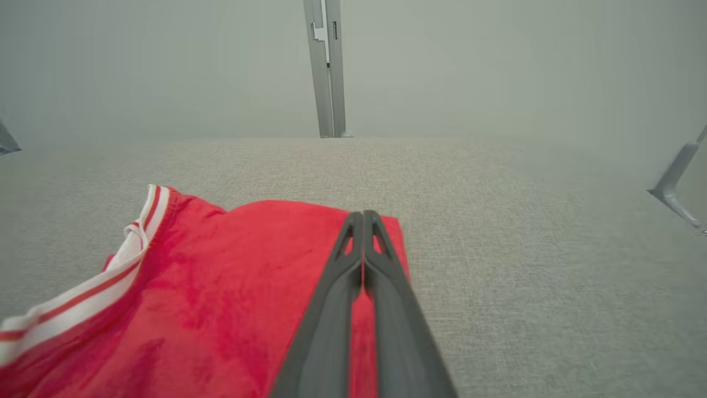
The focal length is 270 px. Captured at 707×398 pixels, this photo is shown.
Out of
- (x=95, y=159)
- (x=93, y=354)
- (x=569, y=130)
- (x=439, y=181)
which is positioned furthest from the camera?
(x=569, y=130)

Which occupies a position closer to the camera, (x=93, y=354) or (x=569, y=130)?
(x=93, y=354)

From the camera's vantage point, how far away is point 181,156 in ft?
1.222

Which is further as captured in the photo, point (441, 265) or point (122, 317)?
point (441, 265)

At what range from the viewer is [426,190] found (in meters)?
0.289

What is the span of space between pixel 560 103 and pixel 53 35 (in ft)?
4.133

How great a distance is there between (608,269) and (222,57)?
0.777 m

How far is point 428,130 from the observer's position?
725mm

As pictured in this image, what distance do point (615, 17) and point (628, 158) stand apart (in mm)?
397

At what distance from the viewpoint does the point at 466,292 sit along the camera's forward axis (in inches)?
7.56

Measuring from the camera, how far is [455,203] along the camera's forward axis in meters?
0.271

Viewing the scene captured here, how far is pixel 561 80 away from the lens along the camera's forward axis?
0.628 metres

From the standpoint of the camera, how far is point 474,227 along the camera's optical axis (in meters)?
0.243

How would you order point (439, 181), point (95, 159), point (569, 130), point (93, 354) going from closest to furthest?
point (93, 354), point (439, 181), point (95, 159), point (569, 130)

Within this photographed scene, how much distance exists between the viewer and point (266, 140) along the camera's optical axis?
42.7 centimetres

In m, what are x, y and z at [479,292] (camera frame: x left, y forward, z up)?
(-0.090, 0.192, -0.067)

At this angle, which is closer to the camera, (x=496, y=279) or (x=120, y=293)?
(x=120, y=293)

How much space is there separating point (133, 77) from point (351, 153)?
2.245 feet

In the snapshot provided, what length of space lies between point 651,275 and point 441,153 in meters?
0.232

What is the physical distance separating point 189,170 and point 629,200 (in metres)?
0.505

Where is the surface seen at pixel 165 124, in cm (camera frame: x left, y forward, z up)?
(52.0, 74.4, 20.7)

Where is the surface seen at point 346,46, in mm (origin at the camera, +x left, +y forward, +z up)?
(14, 621, 350)

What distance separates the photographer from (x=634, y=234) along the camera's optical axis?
23.9 cm
